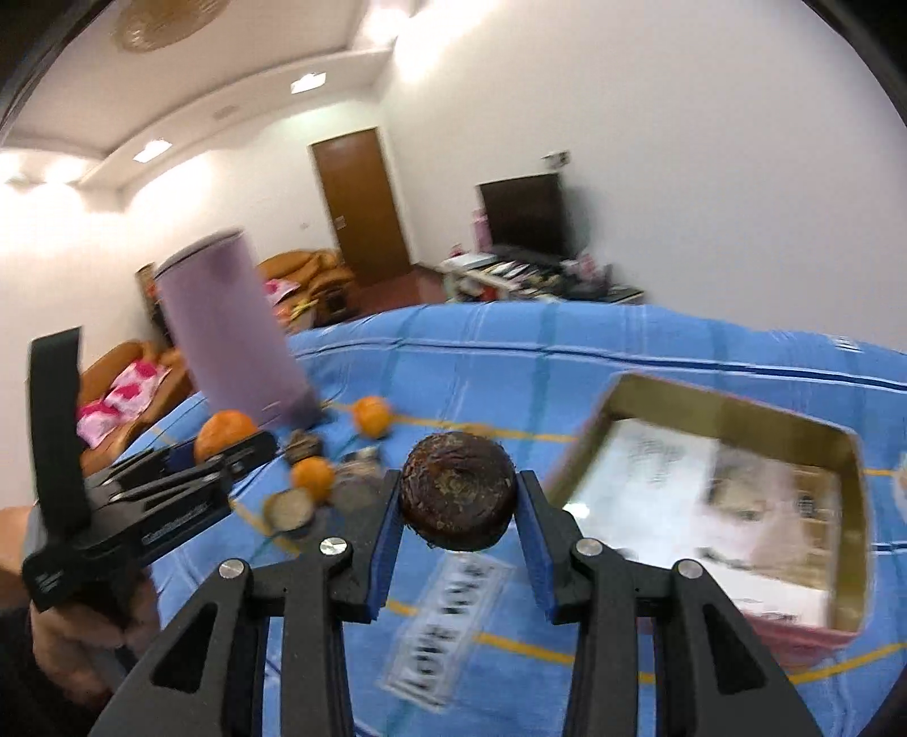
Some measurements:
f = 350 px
**Question:** Is the open pink tin box at pixel (731, 482) closer to the right or left edge of the photo?
**Answer:** Right

**Question:** Cutting the print down the middle and keeping only the right piece, would you still have most of the open pink tin box at pixel (731, 482)?
**Answer:** Yes

